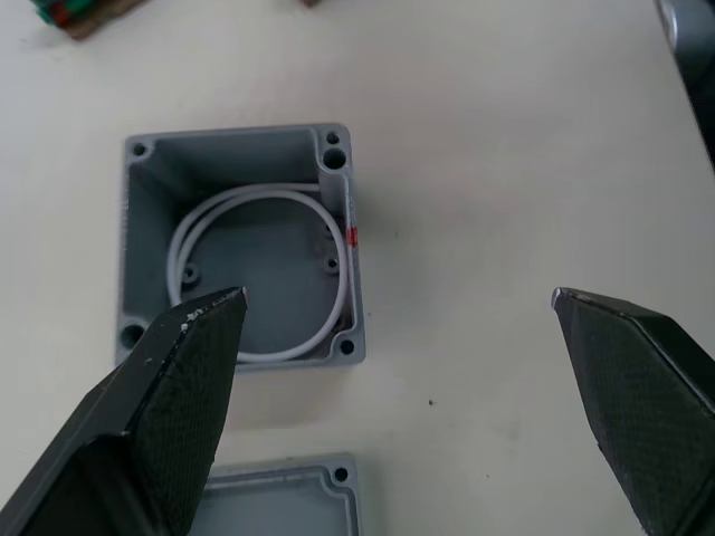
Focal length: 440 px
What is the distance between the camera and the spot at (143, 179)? About 6.3 in.
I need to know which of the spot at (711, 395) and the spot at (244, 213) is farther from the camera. The spot at (244, 213).
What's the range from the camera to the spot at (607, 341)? About 3.2 in.
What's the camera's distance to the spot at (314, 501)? About 6.3 in.
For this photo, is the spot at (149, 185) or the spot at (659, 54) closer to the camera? The spot at (149, 185).
